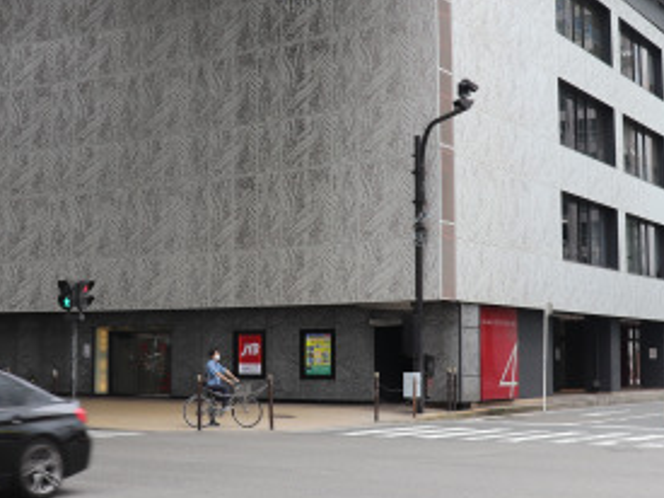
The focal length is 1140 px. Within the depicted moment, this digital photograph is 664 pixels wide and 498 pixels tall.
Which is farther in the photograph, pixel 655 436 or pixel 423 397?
pixel 423 397

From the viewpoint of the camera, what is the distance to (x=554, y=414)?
33701 millimetres

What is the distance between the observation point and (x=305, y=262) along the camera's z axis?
3550 centimetres

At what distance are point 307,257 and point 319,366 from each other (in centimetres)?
364

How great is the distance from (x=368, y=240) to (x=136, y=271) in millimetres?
9390

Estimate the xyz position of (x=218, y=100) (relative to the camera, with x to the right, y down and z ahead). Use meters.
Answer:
(-3.77, -4.92, 37.62)

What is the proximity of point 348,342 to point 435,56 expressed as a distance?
30.1ft

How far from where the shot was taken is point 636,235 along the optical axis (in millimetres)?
49312

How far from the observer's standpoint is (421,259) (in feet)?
98.6

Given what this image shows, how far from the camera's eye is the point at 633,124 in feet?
162

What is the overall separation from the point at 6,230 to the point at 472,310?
18506mm

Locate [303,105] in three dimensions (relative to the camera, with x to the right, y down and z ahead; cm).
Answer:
(-92, -452, 3588)

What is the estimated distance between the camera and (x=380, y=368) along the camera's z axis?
36798mm

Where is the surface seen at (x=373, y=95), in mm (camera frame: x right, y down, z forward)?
(1225, -4628, 34557)

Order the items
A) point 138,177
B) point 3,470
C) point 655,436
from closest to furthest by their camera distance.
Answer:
1. point 3,470
2. point 655,436
3. point 138,177

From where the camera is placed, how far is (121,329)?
41.5 metres

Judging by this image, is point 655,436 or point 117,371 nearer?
point 655,436

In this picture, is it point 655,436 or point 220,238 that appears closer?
point 655,436

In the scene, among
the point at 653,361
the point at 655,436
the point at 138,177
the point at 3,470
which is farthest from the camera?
the point at 653,361

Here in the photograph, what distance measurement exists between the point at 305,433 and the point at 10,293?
22.2 m

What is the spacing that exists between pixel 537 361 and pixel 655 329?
14.2 meters

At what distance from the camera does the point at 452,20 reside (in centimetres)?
3479

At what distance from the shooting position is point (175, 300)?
1509 inches
